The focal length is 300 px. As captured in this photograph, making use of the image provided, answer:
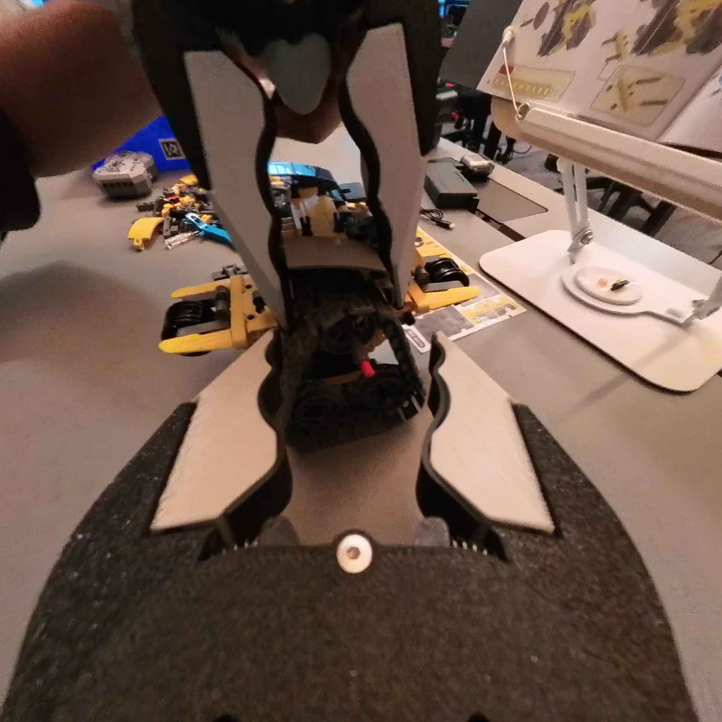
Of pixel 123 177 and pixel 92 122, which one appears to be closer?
pixel 92 122

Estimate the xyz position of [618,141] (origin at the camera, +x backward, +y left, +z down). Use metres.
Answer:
(-0.193, -0.164, -0.140)

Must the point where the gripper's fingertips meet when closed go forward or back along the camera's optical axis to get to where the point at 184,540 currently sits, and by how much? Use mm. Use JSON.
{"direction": "back", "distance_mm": 95}

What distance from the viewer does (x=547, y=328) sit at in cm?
28.8

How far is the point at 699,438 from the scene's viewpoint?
0.707 ft

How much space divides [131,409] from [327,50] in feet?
0.801

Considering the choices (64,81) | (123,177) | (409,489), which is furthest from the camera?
(123,177)

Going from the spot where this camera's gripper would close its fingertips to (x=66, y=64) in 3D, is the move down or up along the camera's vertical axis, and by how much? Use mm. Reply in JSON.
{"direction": "up", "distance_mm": 186}

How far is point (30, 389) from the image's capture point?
0.231 metres

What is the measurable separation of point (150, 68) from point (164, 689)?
0.159 meters

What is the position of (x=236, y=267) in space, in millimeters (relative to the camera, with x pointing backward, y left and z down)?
(-329, 135, -101)

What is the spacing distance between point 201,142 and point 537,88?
0.284m

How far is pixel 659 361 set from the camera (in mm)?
257

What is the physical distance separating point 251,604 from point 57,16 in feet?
1.130

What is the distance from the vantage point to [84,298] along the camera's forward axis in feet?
0.985

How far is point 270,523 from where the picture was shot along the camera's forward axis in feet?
0.197

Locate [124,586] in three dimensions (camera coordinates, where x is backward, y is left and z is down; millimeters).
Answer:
(-51, 40, 38)

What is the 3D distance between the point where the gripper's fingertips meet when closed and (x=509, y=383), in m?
0.154

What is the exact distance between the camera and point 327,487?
0.620 feet

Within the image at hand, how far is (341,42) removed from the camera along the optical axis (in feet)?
0.381

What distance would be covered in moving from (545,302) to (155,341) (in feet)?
1.219

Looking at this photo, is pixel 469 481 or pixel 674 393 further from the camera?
pixel 674 393

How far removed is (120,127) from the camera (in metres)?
0.241

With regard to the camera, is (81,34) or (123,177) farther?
(123,177)

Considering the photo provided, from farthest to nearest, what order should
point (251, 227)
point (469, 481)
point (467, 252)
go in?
1. point (467, 252)
2. point (251, 227)
3. point (469, 481)

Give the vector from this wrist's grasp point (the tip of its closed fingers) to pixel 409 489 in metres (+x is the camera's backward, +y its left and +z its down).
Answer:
(-0.037, -0.030, 0.094)

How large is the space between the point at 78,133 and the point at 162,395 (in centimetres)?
21.7
